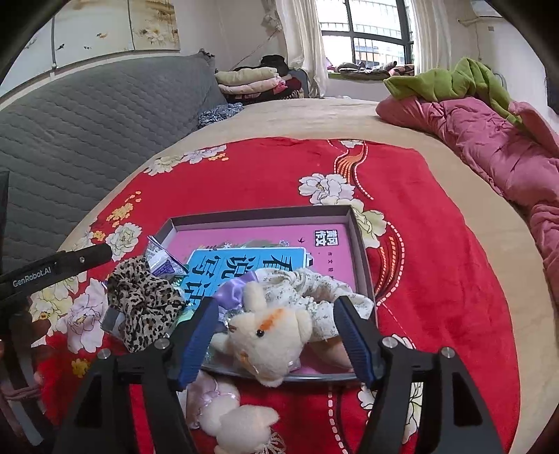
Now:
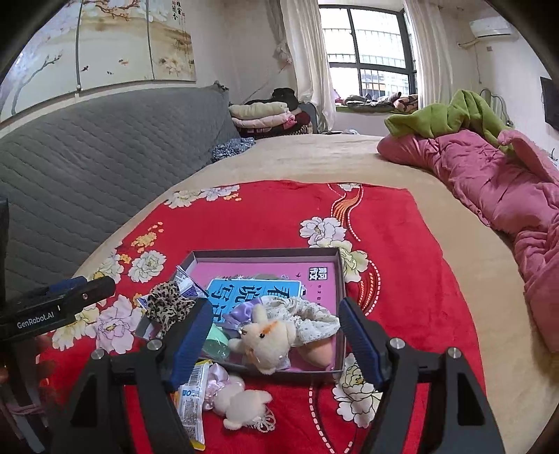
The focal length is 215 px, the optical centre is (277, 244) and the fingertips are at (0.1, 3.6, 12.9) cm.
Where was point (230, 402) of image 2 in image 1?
[222, 424]
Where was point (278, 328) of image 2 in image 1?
[284, 319]
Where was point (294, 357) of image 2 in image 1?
[305, 355]
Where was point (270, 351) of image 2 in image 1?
[274, 356]
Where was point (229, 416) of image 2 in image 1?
[222, 442]
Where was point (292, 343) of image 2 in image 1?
[307, 340]
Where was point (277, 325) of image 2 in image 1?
[282, 315]
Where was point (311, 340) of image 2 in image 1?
[333, 335]
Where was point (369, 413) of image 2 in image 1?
[409, 423]
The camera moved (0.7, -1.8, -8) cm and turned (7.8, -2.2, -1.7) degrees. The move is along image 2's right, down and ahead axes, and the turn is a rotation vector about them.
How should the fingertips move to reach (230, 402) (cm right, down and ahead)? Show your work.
In image 1: (222, 424)
Lens distortion: too large to triangulate
Depth: about 17.8 cm
Right of the camera: about -5.0 cm
Down from the camera: about 16.8 cm
From the fingertips = (right, down, depth) - fingertips = (-5.0, 16.8, 17.8) - (0.1, 3.6, 12.9) = (-5.1, 13.2, 4.9) cm
Is that point where the fingertips would close? no
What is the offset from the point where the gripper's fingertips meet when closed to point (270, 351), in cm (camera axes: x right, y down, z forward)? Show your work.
In image 1: (274, 356)
Lens distortion: large, but it has little effect on this depth
With the camera's turn undone = (274, 356) rotated by (-7.8, 2.2, 1.7) degrees = (278, 396)
Parallax in y = 396 - 351 = 45 px
Pixels from centre = 396 - 244 = 152 px
Depth = (focal length * move down - pixels from centre * move ahead) / parallax = (215 * (-1.8) - 152 * (-8)) / 45 = (-387 - (-1216)) / 45 = 829 / 45 = 18.4 cm
Right of the camera: about -0.6 cm
Down from the camera: about 10.0 cm
From the fingertips = (right, down, depth) - fingertips = (-0.6, 10.0, 18.4) - (0.1, 3.6, 12.9) = (-0.7, 6.4, 5.5) cm
Is that point where the fingertips would close? no
